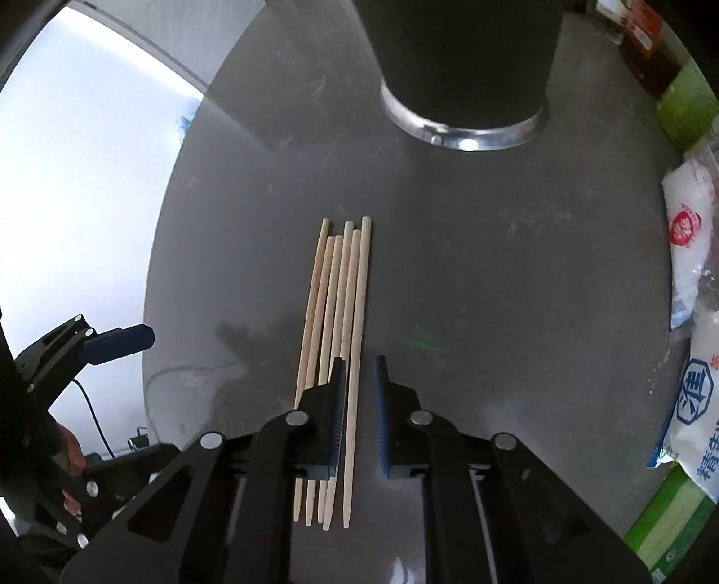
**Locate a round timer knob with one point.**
not visible

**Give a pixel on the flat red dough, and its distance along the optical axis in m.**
can't see any flat red dough

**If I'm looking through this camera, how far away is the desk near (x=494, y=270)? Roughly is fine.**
about 0.13 m

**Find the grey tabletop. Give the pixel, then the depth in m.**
(x=494, y=292), 0.12 m

